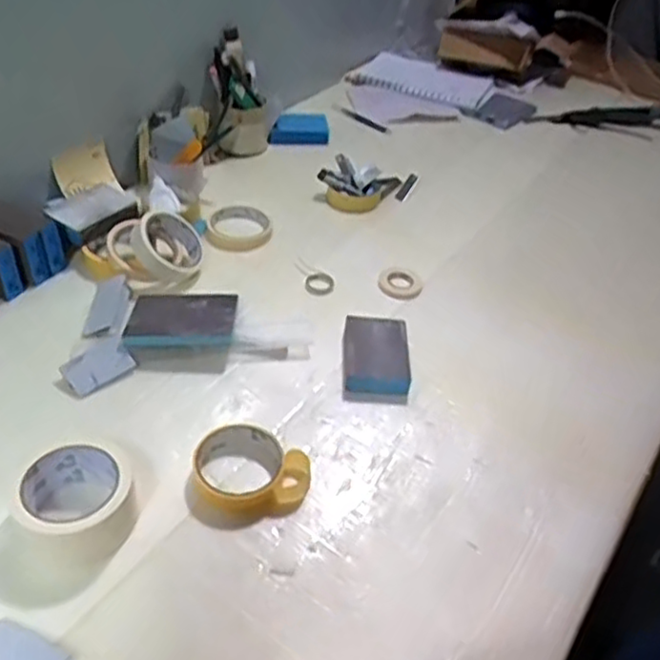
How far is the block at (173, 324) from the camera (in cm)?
79.5
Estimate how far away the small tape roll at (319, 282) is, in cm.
87.7
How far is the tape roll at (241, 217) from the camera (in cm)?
96.0
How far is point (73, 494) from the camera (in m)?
0.585
